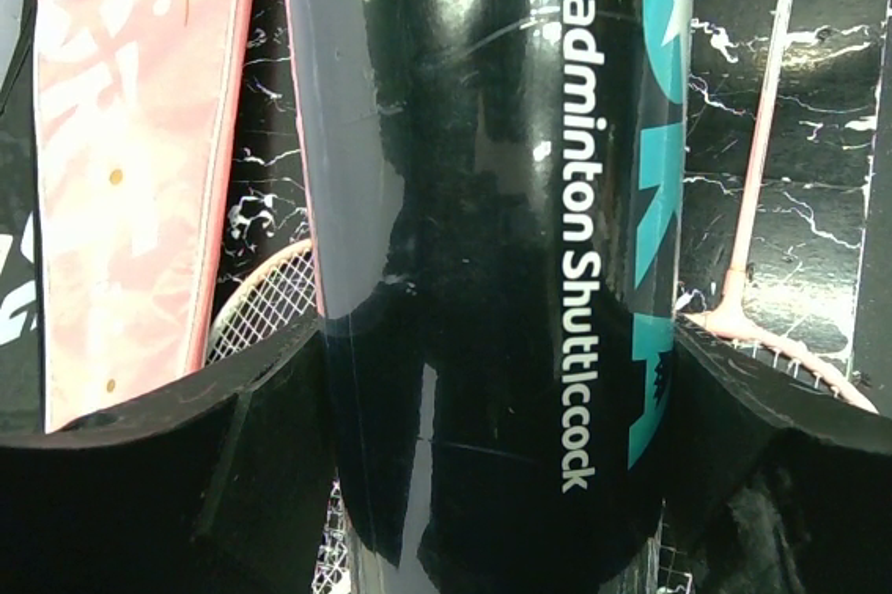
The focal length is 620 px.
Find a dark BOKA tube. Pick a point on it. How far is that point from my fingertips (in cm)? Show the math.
Where the fingertips would meet: at (497, 316), depth ≈ 14.9 cm
Dark BOKA tube: at (491, 7), depth ≈ 7.6 cm
Forward = object depth - fingertip depth = 7.6 - 14.9 = -7.3 cm
Right of the fingertips ≈ 0.0 cm
Down from the fingertips ≈ -4.8 cm
Distance = √(forward² + right² + down²) = √((-7.3)² + 0.0² + (-4.8)²) = 8.7 cm
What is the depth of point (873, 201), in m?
0.293
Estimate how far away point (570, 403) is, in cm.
9.2
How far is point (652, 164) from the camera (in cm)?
9.0
